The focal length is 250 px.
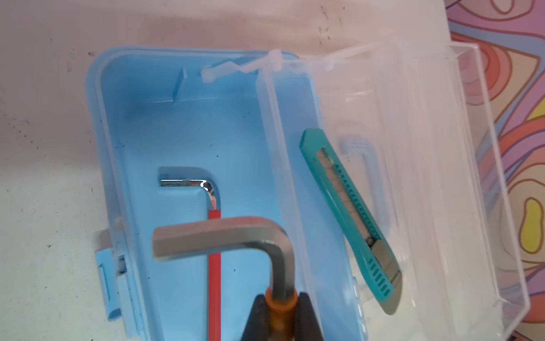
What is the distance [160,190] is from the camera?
21.3 centimetres

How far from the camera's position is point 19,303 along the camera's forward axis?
0.172 m

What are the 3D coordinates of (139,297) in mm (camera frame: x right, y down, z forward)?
(-73, 65, 141)

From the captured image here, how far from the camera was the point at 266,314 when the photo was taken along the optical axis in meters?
0.083

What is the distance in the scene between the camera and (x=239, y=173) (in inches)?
9.72

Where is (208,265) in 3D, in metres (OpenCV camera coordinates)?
(-0.056, 0.077, 0.223)

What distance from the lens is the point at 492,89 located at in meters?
0.474

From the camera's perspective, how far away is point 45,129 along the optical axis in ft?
0.607

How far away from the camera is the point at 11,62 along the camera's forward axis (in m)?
0.180

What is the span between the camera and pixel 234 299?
235 mm

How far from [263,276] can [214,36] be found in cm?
22.6

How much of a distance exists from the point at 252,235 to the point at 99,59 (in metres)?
0.137

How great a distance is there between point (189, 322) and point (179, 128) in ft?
0.505

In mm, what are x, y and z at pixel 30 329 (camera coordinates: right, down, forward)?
(-161, 99, 173)

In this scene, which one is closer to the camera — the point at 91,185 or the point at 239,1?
the point at 91,185

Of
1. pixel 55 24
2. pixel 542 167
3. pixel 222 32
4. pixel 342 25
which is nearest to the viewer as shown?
pixel 55 24

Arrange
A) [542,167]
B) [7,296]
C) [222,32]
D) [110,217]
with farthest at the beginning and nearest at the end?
[542,167], [222,32], [7,296], [110,217]

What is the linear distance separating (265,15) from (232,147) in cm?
14.8

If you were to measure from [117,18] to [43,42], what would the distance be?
0.182 ft

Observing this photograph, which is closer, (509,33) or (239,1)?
(239,1)

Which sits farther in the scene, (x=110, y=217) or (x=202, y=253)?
(x=110, y=217)

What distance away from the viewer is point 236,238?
0.072 meters

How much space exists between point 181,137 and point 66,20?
0.383 ft
